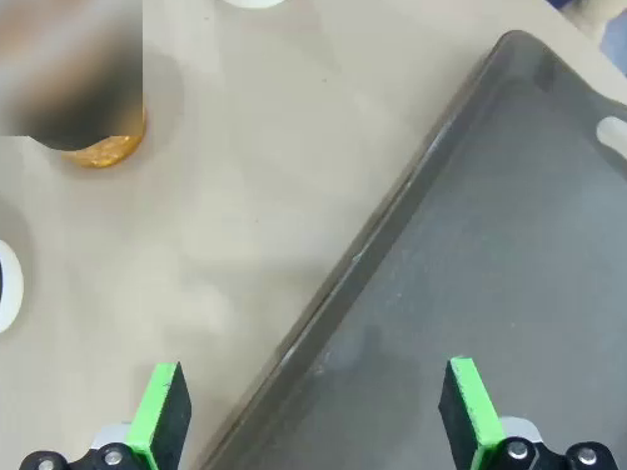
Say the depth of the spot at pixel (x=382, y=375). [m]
0.246 m
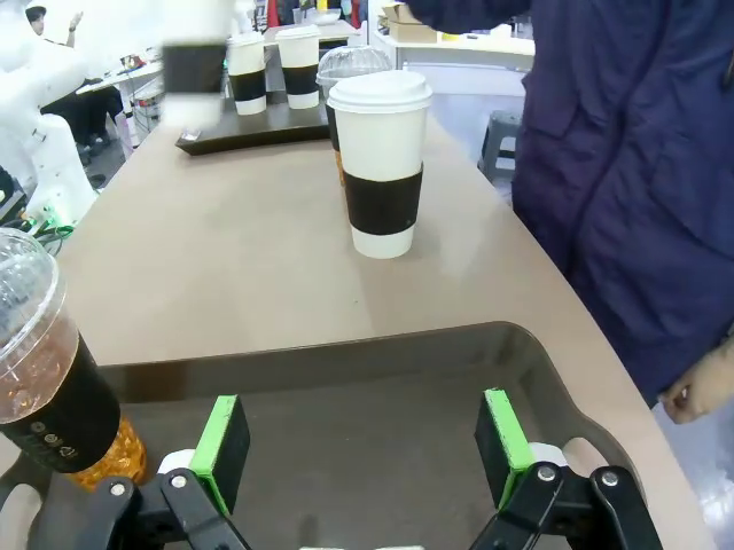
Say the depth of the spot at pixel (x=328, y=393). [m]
0.287 m
